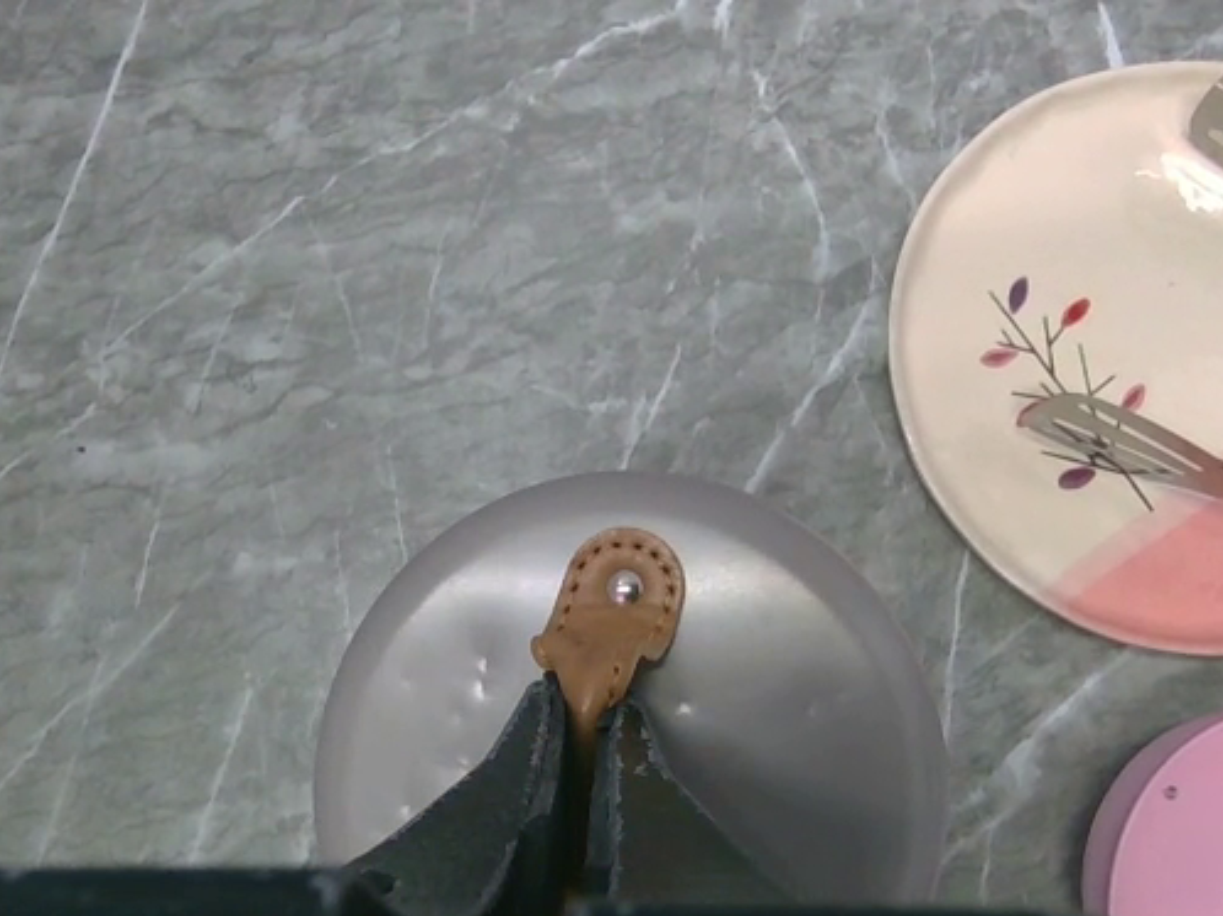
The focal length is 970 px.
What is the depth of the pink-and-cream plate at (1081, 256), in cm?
34.5
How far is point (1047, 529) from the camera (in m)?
0.324
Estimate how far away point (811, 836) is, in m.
0.153
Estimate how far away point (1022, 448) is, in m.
0.327
